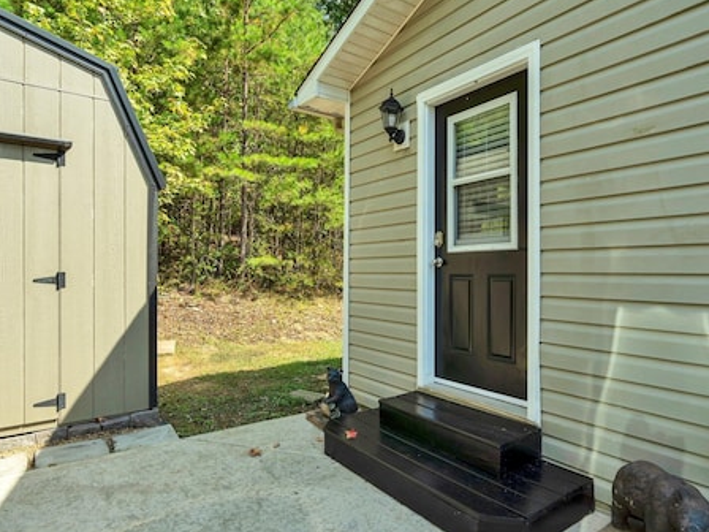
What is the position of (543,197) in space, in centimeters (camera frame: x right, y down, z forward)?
(100, -36, 233)

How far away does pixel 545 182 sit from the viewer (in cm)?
232

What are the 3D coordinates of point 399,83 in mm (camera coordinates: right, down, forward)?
(355, -1365, 3467)

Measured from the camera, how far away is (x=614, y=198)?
201 centimetres

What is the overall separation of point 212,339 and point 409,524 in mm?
5481

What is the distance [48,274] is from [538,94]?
10.7 feet

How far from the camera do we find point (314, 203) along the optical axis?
983 centimetres

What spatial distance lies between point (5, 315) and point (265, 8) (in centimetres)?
770

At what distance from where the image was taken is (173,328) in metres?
7.24

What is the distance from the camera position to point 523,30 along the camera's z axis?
249 centimetres

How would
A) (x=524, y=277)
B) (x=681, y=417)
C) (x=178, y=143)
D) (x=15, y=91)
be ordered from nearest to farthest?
(x=681, y=417) < (x=524, y=277) < (x=15, y=91) < (x=178, y=143)

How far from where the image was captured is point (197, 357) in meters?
6.17

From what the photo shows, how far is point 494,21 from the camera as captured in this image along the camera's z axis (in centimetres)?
267

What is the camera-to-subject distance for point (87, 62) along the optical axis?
3458 mm

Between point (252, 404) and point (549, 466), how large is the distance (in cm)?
274

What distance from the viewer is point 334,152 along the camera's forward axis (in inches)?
389

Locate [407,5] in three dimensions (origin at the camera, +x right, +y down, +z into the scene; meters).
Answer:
(0.39, -1.85, 3.30)

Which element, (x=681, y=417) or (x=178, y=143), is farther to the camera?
(x=178, y=143)

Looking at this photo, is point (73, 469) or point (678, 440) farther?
point (73, 469)

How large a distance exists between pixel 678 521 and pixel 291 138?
961 cm

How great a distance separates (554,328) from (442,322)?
3.10 ft

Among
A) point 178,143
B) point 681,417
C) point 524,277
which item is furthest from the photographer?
point 178,143

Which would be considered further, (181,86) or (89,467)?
(181,86)
